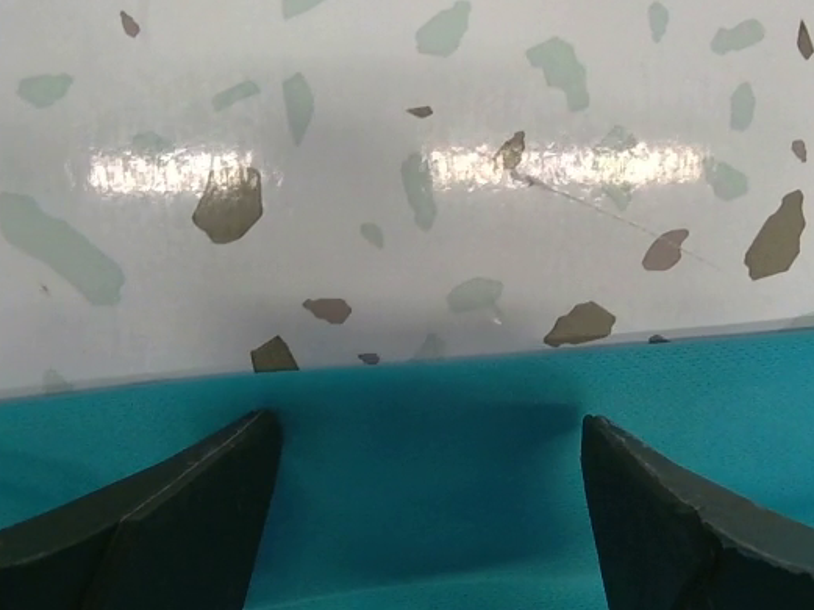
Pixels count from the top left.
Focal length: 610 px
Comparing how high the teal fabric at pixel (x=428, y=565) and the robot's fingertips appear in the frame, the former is lower.
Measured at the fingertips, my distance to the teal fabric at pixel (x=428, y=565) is 4.0cm.
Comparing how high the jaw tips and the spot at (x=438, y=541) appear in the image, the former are higher.
